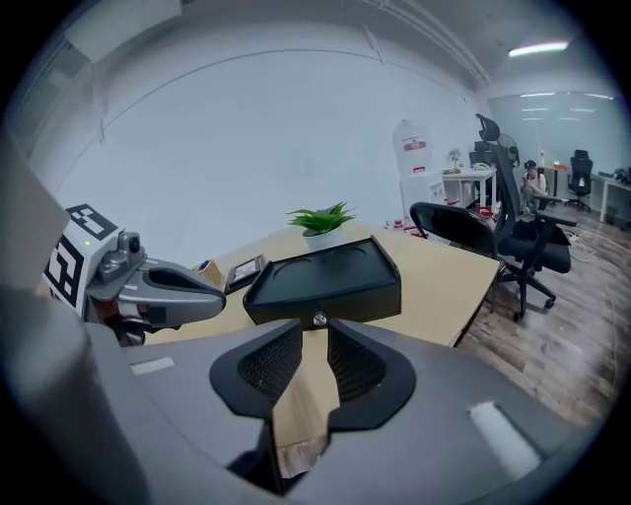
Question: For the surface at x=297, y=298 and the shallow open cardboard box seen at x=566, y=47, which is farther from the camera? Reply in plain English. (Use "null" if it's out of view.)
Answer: null

Question: box visible?
Answer: yes

Question: From the viewpoint of this shot, is the small metal knob under 90 mm away? (Use "null" if it's out of view.)
Answer: no

